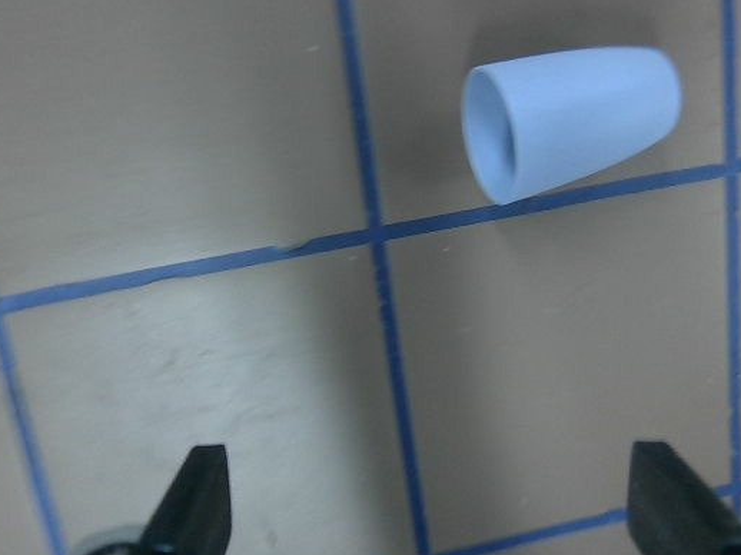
The range from the camera to the cup is 35.1 cm.
Lining up the fingers on the cup means moving them 7.2 cm to the right and 8.7 cm up.
